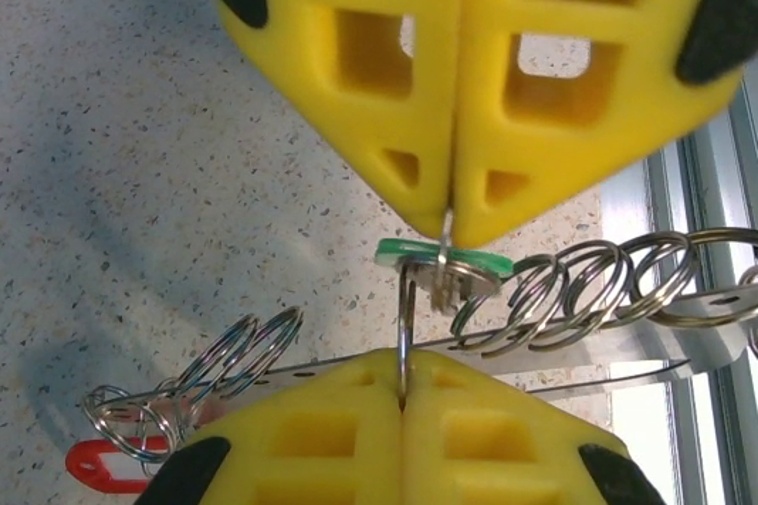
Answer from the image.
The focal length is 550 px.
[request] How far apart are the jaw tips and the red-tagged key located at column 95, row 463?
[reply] 12.7 cm
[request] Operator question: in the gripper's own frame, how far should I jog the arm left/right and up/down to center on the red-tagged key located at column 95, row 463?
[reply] left 9.3 cm, down 7.8 cm
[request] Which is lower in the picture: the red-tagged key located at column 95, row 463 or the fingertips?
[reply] the red-tagged key located at column 95, row 463
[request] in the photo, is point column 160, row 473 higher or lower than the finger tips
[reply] lower
